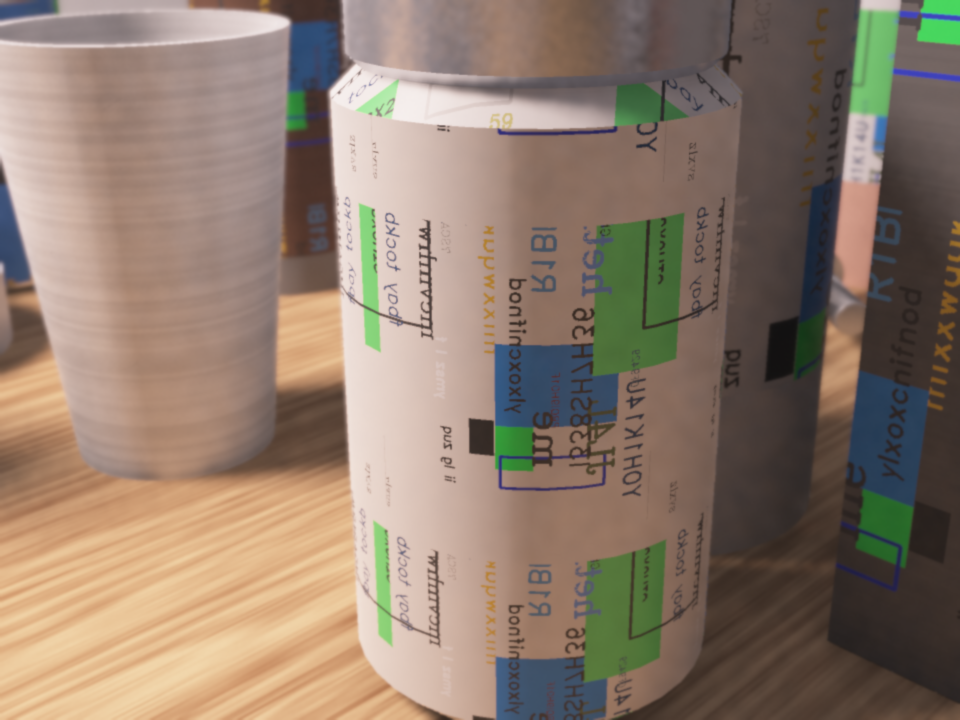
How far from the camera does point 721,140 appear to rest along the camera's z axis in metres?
0.194

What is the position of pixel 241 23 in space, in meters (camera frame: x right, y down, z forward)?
(-0.064, -0.090, 0.330)

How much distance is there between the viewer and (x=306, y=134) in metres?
0.438

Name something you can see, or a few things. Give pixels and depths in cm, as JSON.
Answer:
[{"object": "cup", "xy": [153, 225], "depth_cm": 28.8}]

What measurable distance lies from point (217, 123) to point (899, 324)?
0.159m

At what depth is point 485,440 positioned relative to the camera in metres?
0.198

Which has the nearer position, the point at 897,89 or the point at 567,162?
the point at 567,162

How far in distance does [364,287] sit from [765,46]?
9.8 centimetres

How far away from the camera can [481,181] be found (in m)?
0.182

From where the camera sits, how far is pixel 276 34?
0.295 m

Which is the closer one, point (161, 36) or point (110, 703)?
point (110, 703)

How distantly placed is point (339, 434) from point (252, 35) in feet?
0.376

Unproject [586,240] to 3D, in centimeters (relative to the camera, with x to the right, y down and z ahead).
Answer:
(1.6, -1.8, 18.5)

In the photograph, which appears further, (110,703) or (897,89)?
(110,703)

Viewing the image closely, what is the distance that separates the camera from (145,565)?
0.281 m

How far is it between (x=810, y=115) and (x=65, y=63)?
161 mm

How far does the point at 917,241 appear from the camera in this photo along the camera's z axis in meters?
0.213

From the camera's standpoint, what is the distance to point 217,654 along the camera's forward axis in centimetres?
24.9
